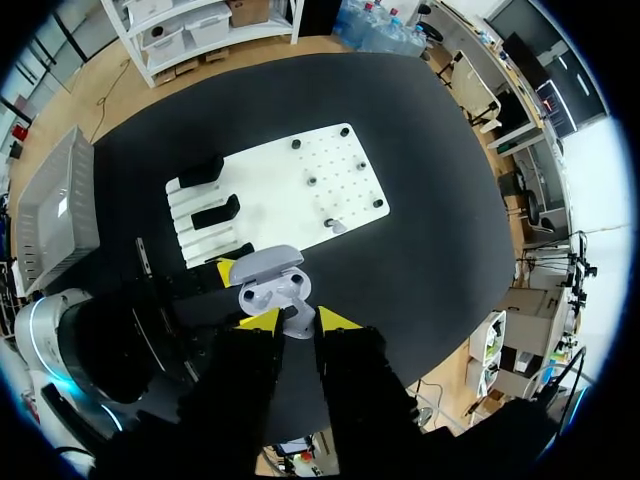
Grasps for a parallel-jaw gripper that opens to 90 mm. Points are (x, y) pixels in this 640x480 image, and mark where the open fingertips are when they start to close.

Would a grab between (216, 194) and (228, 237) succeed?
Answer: Yes

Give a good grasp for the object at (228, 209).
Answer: [[214, 201], [224, 232]]

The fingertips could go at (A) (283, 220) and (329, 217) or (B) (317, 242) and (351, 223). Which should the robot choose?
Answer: B

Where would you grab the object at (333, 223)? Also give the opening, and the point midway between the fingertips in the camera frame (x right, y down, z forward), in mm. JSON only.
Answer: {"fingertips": [[319, 232], [343, 220]], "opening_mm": 36, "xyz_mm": [32, -9, 274]}

